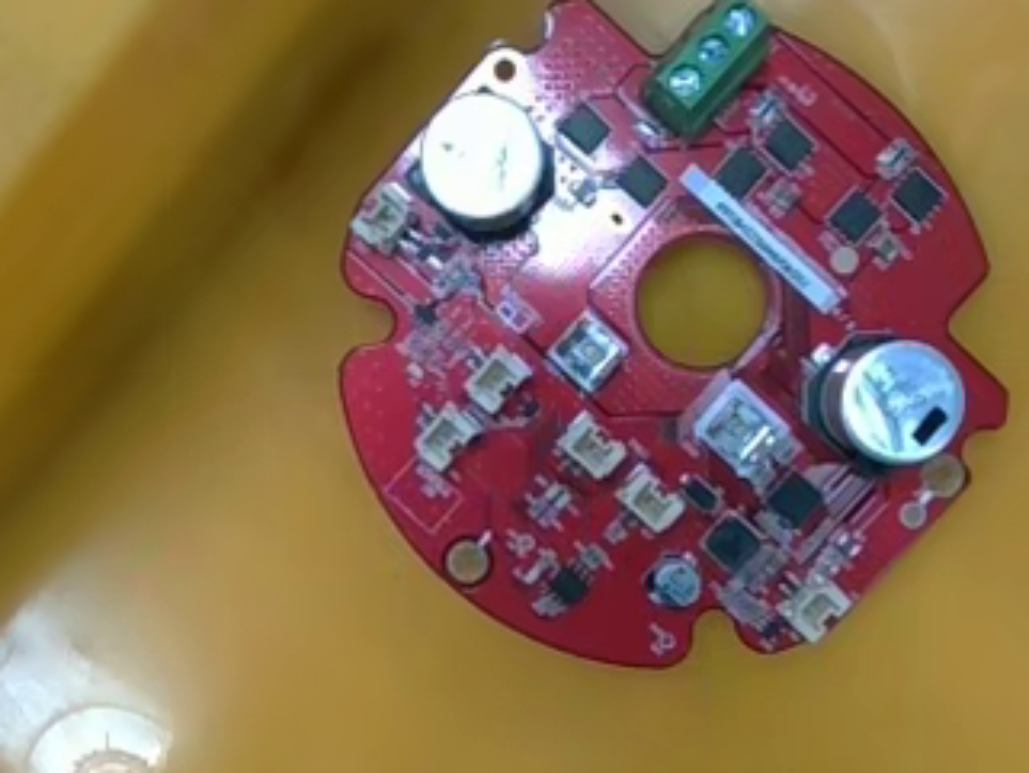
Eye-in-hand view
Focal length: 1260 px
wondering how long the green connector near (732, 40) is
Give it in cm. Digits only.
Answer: 1.8
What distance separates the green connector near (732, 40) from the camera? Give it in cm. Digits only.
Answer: 16.0
